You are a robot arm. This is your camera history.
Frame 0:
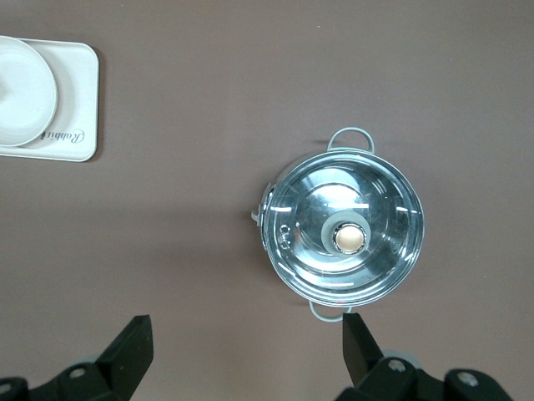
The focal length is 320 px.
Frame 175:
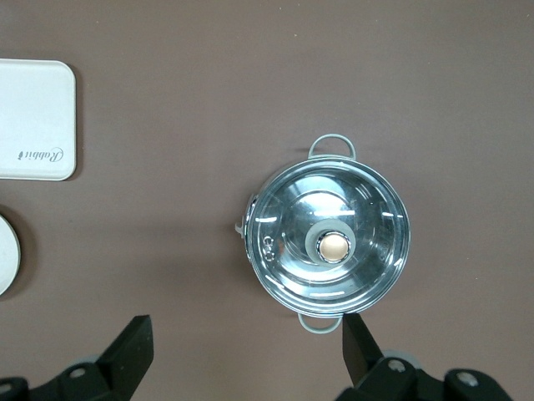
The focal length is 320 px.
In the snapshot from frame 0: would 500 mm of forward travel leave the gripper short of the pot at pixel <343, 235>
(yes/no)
No
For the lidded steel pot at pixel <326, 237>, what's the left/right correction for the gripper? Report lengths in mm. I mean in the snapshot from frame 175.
Right: 90 mm
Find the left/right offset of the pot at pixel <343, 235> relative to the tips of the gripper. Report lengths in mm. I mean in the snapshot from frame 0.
Right: 114 mm
